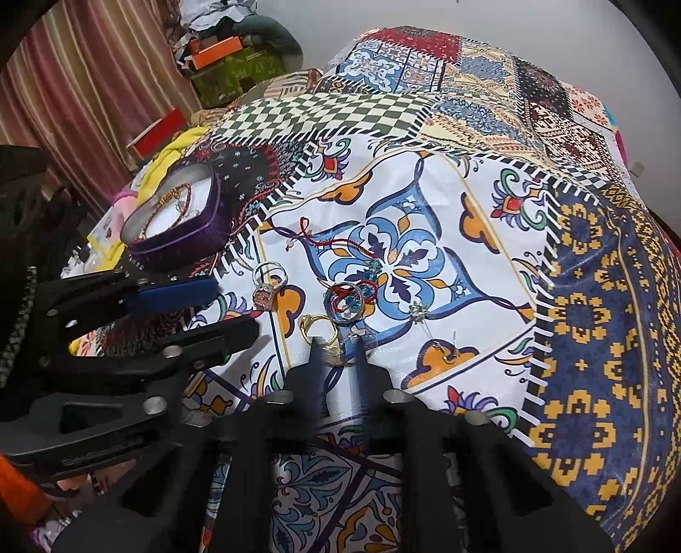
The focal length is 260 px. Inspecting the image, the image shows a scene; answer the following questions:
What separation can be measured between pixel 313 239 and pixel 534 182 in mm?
166

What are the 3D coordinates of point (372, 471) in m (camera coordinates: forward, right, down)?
(0.095, 0.018, 0.086)

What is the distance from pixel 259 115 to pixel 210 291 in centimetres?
23.8

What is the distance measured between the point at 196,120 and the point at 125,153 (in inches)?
34.29

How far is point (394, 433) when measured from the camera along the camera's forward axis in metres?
0.066

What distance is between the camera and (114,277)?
124 millimetres

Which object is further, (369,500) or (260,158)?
(260,158)

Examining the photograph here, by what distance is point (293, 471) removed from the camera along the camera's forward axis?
0.097 m

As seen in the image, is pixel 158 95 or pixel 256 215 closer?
pixel 256 215

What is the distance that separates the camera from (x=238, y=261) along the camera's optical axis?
0.554 feet

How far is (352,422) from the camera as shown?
0.107 m

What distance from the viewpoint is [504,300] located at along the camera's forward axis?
12.7 cm

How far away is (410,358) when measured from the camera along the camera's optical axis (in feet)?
0.399

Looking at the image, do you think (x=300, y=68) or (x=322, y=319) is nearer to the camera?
(x=322, y=319)

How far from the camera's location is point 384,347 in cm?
12.6

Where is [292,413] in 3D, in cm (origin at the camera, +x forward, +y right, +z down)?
(7.4, -1.3, 4.1)

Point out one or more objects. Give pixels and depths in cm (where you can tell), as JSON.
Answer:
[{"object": "purple heart-shaped tin", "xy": [205, 238], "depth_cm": 16.7}, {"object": "pink stone", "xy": [266, 290], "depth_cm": 15.6}, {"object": "patchwork cloth", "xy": [574, 298]}]

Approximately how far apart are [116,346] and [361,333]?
0.177 meters
